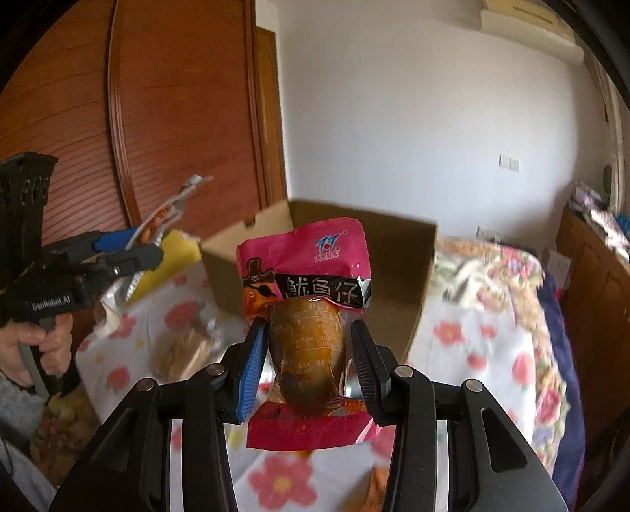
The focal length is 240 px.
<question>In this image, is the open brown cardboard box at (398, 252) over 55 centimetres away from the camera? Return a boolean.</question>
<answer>False</answer>
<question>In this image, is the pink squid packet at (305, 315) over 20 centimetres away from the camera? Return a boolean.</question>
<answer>False</answer>
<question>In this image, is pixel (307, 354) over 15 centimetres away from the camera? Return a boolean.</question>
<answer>False</answer>
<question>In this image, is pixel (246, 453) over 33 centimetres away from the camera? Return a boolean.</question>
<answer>False</answer>
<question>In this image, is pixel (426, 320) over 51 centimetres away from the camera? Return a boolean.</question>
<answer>False</answer>
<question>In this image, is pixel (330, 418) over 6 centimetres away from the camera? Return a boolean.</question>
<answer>True</answer>
